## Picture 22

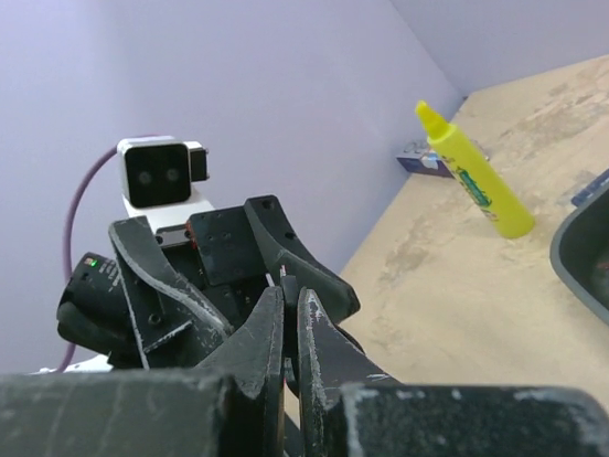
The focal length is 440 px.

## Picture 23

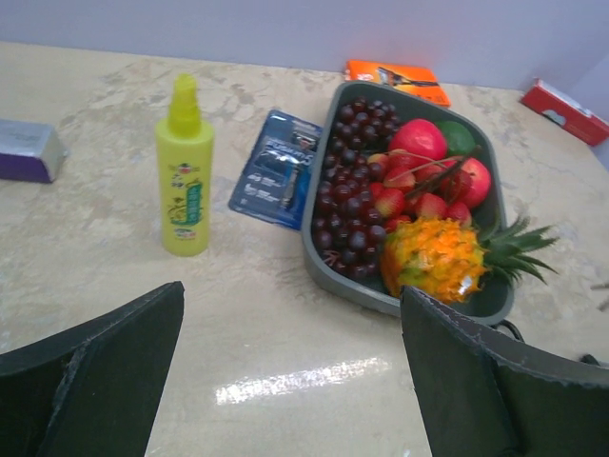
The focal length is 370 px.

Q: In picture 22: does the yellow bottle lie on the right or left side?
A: Right.
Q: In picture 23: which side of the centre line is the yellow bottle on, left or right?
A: Left.
